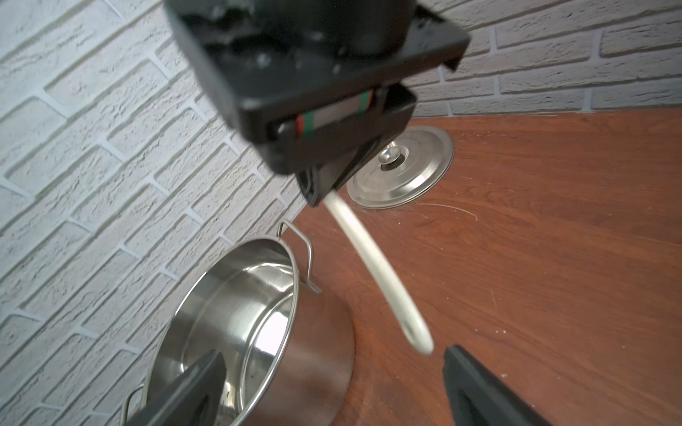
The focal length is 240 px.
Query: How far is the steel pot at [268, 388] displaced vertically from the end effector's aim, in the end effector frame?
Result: 147 mm down
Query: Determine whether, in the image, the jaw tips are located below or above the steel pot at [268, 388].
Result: above
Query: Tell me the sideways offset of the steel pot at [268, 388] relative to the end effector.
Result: 64 mm to the left
